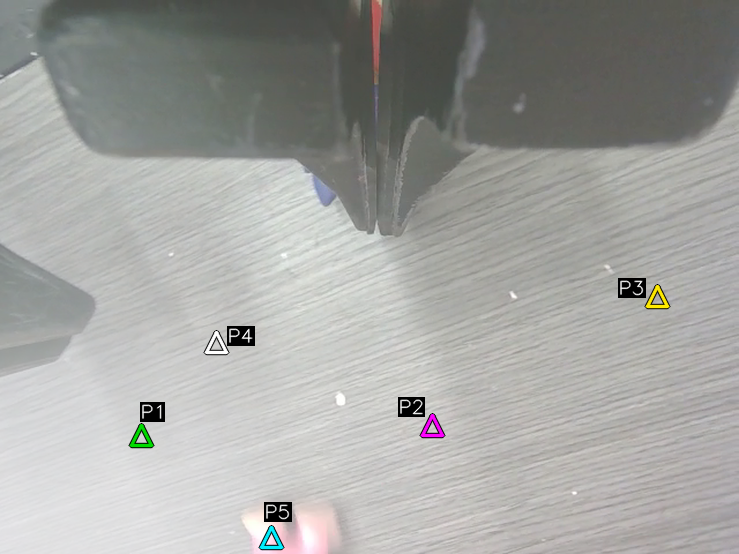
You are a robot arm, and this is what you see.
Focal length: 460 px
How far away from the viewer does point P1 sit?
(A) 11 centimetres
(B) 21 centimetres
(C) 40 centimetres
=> B
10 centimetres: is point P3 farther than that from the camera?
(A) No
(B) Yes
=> B
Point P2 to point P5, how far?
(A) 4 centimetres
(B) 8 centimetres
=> B
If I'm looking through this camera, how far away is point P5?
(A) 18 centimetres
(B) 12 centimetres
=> A
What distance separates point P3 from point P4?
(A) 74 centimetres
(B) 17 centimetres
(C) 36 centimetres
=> B
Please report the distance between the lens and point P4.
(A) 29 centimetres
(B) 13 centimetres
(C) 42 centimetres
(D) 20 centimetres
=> D
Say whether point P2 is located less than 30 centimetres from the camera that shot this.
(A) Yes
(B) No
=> A
